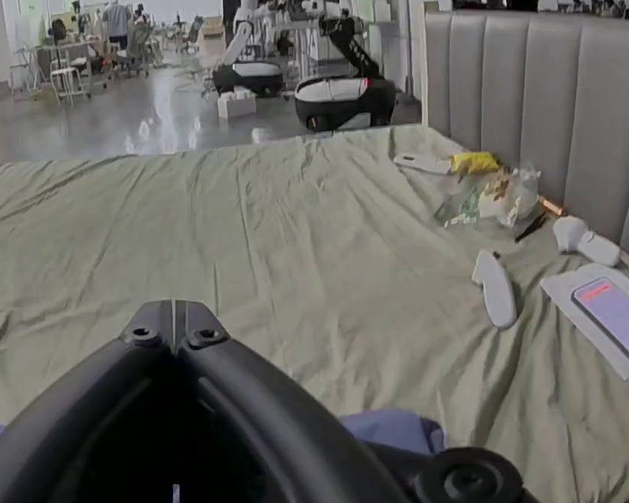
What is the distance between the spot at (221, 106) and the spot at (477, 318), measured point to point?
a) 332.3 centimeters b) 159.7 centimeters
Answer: a
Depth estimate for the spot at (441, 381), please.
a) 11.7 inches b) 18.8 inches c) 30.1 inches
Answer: b
